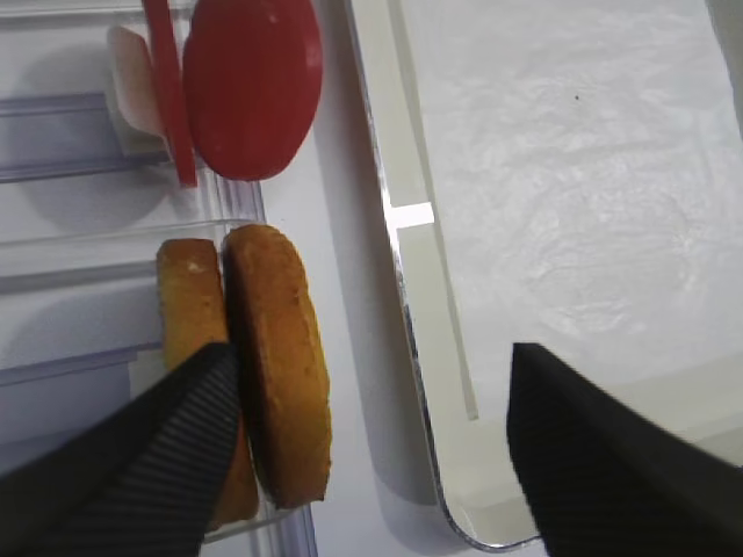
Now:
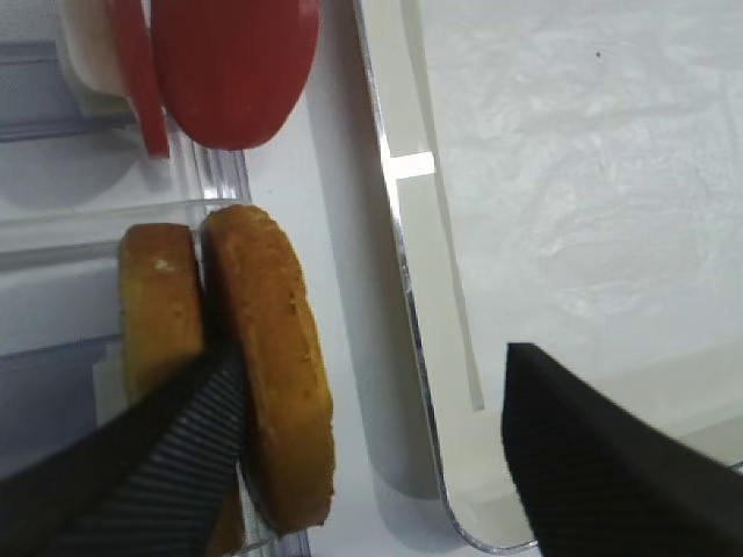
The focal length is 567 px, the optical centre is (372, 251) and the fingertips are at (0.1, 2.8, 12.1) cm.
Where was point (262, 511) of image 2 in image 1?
[268, 486]
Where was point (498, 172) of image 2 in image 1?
[487, 201]
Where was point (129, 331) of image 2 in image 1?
[167, 318]
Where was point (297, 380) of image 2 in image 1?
[299, 358]
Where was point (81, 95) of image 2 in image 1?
[124, 136]
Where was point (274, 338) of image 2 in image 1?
[280, 323]
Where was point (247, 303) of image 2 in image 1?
[259, 296]
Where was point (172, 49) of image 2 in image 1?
[201, 96]
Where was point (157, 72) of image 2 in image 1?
[188, 115]
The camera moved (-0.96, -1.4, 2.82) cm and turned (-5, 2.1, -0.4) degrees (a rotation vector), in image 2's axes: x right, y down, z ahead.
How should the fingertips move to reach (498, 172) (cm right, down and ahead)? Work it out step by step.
In image 1: (487, 201)
Lens distortion: small
Without the rotation = (487, 201) rotated by (5, -2.1, 0.4) degrees = (467, 152)
Shift in x = 467 - 498 = -31 px
Pixels from centre = 467 - 372 = 95 px
Depth = (focal length × move right - pixels from centre × move ahead) / shift = (567 × (-0.96) - 95 × 2.82) / (-31) = (-544.32 - 267.9) / (-31) = -812.22 / (-31) = 26.2 cm
Right of the camera = (x - centre x) × depth / focal length = (498 - 372) × 26.2 / 567 = 5.8 cm
Down from the camera = (y - centre y) × depth / focal length = (172 - 251) × 26.2 / 567 = -3.7 cm
From the fingertips = (right, down, depth) - fingertips = (5.8, -3.7, 26.2) - (0.1, 2.8, 12.1) = (5.7, -6.5, 14.1) cm
Between the fingers? no
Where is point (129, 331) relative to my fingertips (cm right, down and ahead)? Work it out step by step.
In image 1: (167, 318)
Lens distortion: small
Without the rotation = (167, 318) rotated by (5, -2.1, 0.4) degrees = (144, 267)
Shift in y = 267 - 331 = -64 px
Pixels from centre = 267 - 251 = 16 px
Depth = (focal length × move down - pixels from centre × move ahead) / shift = (567 × (-1.4) - 16 × 2.82) / (-64) = (-793.8 - 45.12) / (-64) = -838.92 / (-64) = 13.1 cm
Right of the camera = (x - centre x) × depth / focal length = (129 - 372) × 13.1 / 567 = -5.6 cm
Down from the camera = (y - centre y) × depth / focal length = (331 - 251) × 13.1 / 567 = 1.8 cm
From the fingertips = (right, down, depth) - fingertips = (-5.6, 1.8, 13.1) - (0.1, 2.8, 12.1) = (-5.7, -1.0, 1.0) cm
Between the fingers? no
